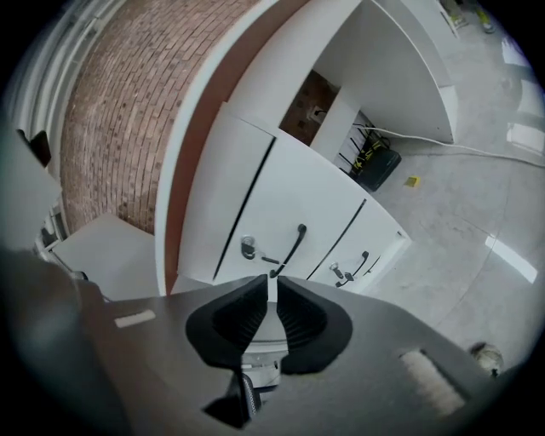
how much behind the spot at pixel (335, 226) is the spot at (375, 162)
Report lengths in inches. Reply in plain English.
Compared with the spot at pixel (335, 226), the spot at (375, 162) is farther from the lens by 15.7in.

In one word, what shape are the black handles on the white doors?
Curved

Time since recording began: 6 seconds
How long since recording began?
It has been 6 seconds since recording began.

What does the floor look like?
The floor is smooth, grey and shiny, with bright light reflections.

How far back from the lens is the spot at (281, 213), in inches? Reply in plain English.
The spot at (281, 213) lies at roughly 8.0in from the camera.

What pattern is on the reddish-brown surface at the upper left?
It has a brick pattern with pale lines between the bricks.

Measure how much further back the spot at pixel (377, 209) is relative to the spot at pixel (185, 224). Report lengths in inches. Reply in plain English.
The spot at pixel (377, 209) is farther from the camera than the spot at pixel (185, 224) by 2.3in.

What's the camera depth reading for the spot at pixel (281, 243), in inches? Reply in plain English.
Along the camera's viewing axis, the spot at pixel (281, 243) is 8.9in out.

